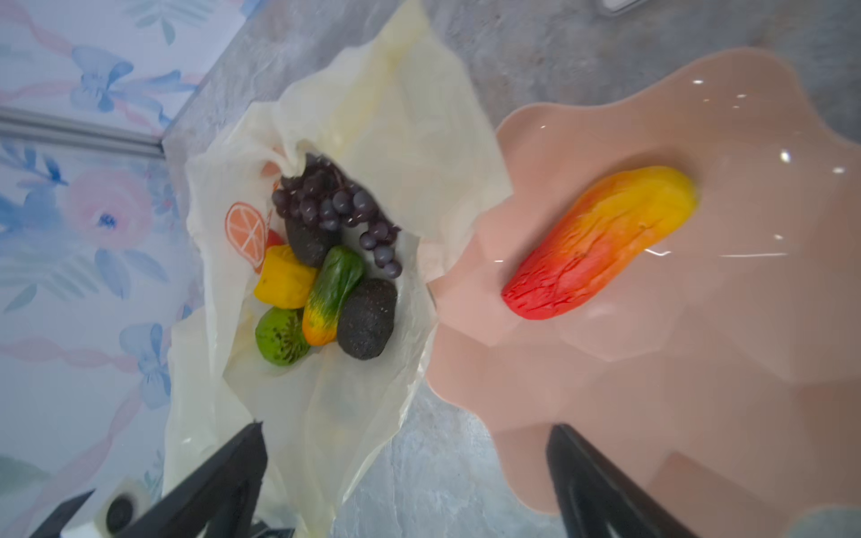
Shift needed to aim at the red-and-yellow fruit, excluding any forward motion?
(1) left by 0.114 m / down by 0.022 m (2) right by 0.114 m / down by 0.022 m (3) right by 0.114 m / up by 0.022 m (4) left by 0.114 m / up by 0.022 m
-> (3) right by 0.114 m / up by 0.022 m
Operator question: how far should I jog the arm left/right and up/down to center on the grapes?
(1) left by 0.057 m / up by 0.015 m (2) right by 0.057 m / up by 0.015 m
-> (1) left by 0.057 m / up by 0.015 m
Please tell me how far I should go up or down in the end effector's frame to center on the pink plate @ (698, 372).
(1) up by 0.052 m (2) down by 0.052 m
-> (2) down by 0.052 m
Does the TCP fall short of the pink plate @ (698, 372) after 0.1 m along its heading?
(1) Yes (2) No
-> (2) No
